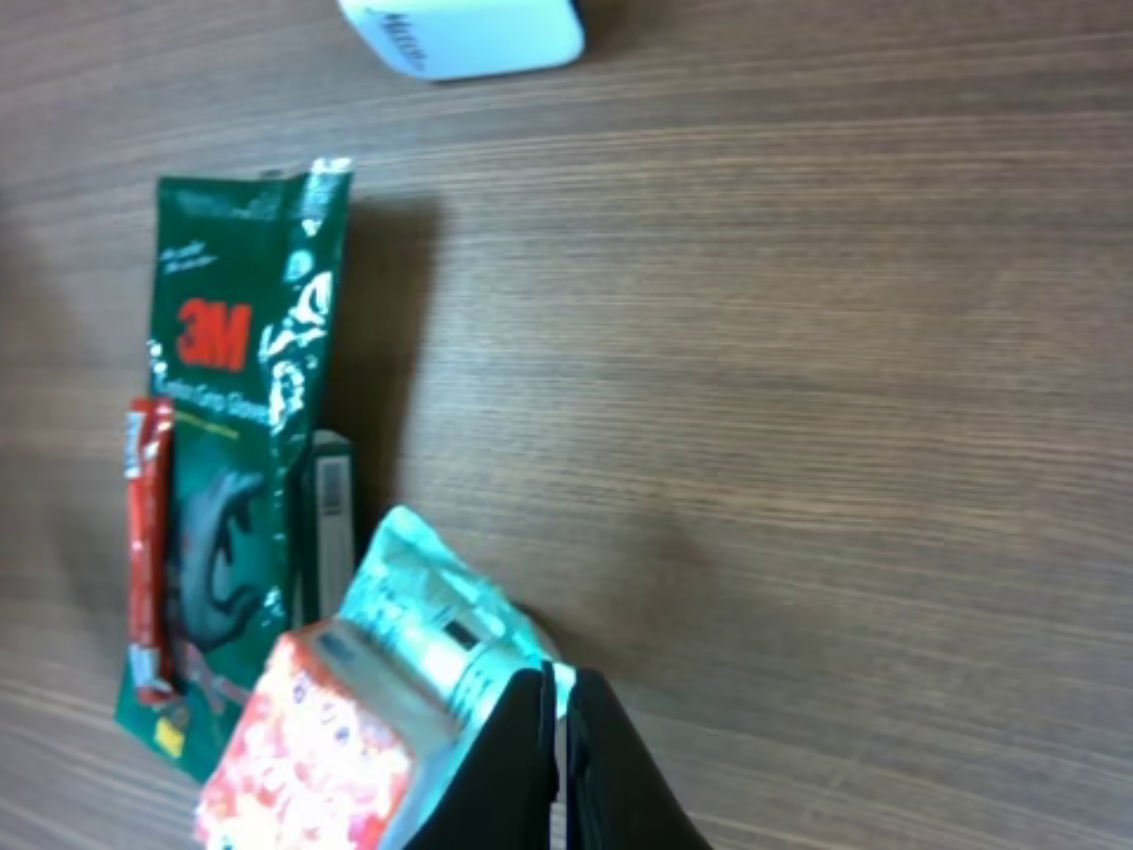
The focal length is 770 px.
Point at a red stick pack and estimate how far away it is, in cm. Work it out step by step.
Pixel: (149, 416)
Edges: (148, 400), (150, 704)
Size in the image = √((150 − 148)² + (704 − 400)²) = 304 px
Actual size ≈ 15.1 cm
Distance = focal length × actual size / size in the image = 770 × 15.1 / 304 = 38.2 cm
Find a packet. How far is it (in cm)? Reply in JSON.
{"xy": [249, 232], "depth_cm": 34.2}
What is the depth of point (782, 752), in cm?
29.0
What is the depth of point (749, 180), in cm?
29.2
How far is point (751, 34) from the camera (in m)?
0.291
